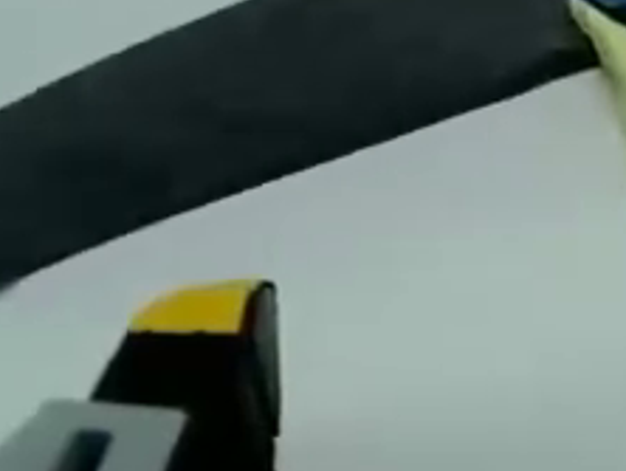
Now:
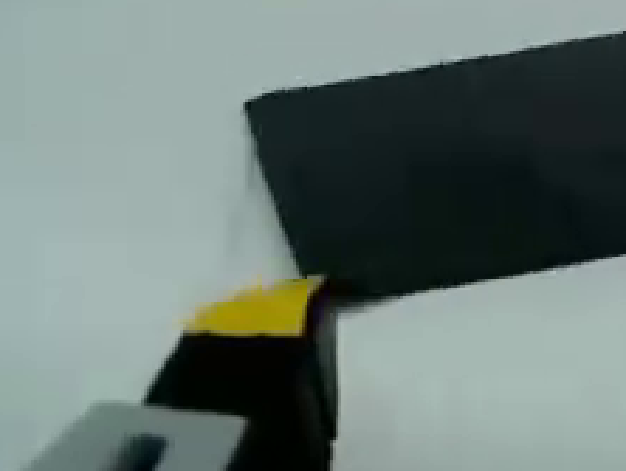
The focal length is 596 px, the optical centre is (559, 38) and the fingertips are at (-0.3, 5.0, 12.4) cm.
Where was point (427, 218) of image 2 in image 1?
[46, 209]
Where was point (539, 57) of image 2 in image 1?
[161, 42]
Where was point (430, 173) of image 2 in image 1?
[50, 170]
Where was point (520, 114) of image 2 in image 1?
[128, 100]
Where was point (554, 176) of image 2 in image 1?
[153, 146]
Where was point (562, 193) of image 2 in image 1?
[159, 159]
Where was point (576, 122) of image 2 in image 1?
[174, 96]
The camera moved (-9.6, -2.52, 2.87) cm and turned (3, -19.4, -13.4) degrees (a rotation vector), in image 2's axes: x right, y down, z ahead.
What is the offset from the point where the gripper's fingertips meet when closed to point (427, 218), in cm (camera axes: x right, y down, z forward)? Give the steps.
Same point in image 1: (46, 209)
Lens distortion: too large to triangulate
Depth ≈ 18.0 cm
Right of the camera ≈ -4.2 cm
Down from the camera ≈ 5.7 cm
Offset = (right, down, depth) − fingertips = (-4.2, 5.7, 18.0) − (-0.3, 5.0, 12.4) = (-3.9, 0.7, 5.6) cm
Would closing now pinch that exact spot? no
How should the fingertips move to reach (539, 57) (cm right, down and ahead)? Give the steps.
Same point in image 1: (161, 42)
Lens distortion: too large to triangulate
Depth ≈ 25.8 cm
Right of the camera = (x − centre x) × depth / focal length = (539 − 559) × 25.8 / 596 = -0.9 cm
Down from the camera = (y − centre y) × depth / focal length = (57 − 38) × 25.8 / 596 = 0.8 cm
Offset = (right, down, depth) − fingertips = (-0.9, 0.8, 25.8) − (-0.3, 5.0, 12.4) = (-0.6, -4.2, 13.4) cm
Would closing now pinch that exact spot? no
